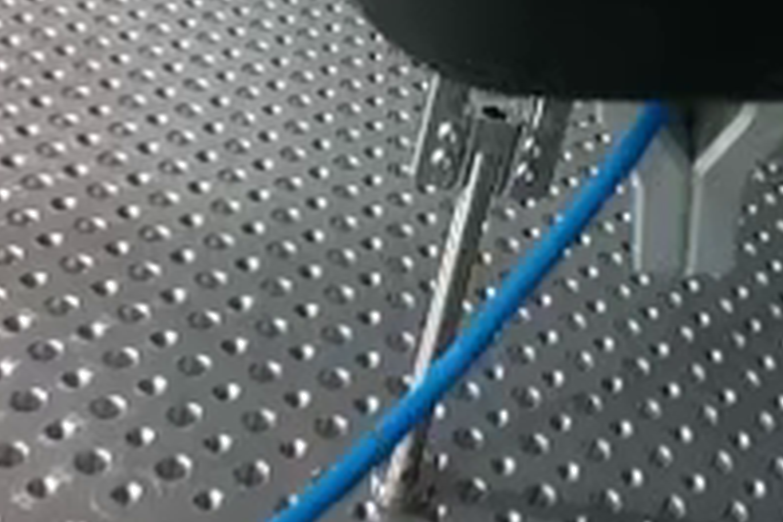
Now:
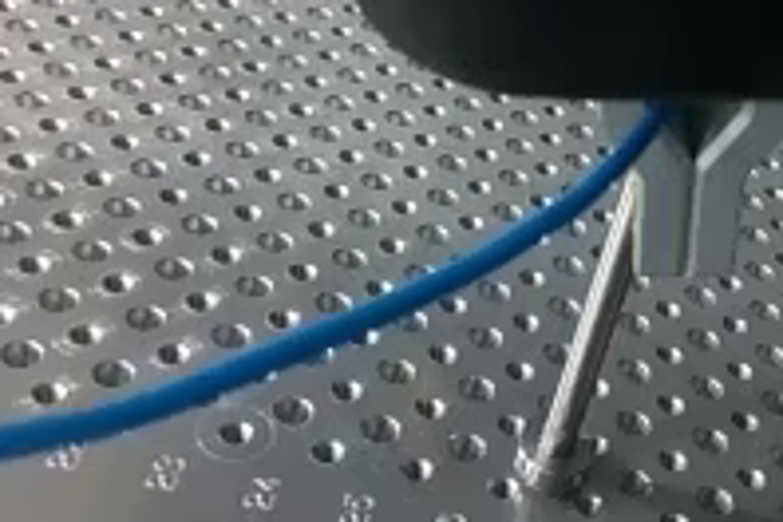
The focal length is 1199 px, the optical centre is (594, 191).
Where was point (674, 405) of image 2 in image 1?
[501, 417]
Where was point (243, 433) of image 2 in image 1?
[131, 493]
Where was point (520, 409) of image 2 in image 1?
[369, 439]
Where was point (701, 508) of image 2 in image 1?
[529, 503]
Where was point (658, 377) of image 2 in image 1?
[486, 395]
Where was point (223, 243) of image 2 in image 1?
[86, 319]
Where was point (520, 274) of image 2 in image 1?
[358, 315]
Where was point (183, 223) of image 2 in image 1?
[46, 304]
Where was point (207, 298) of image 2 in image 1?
[80, 373]
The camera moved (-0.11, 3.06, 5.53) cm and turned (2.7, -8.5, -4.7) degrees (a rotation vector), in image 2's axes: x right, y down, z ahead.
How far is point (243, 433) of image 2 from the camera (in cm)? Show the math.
In image 1: (131, 493)
Lens distortion: small
With the camera's turn undone = (131, 493) rotated by (-2.7, 8.5, 4.7) degrees = (297, 508)
Shift in y = 508 − 433 = 75 px
Pixels from centre = 508 − 191 = 317 px
Depth = (focal length × move down − pixels from centre × move ahead) ÷ shift = (1199 × 3.06 − 317 × 5.53) ÷ 75 = (3668.94 − 1753.01) ÷ 75 = 1915.93 ÷ 75 = 25.5 cm
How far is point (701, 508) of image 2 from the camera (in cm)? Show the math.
In image 1: (529, 503)
Lens distortion: small
With the camera's turn undone = (529, 503) rotated by (-2.7, 8.5, 4.7) degrees = (679, 565)
Shift in y = 565 − 508 = 57 px
Pixels from centre = 565 − 191 = 374 px
Depth = (focal length × move down − pixels from centre × move ahead) ÷ shift = (1199 × 3.06 − 374 × 5.53) ÷ 57 = (3668.94 − 2068.22) ÷ 57 = 1600.72 ÷ 57 = 28.1 cm
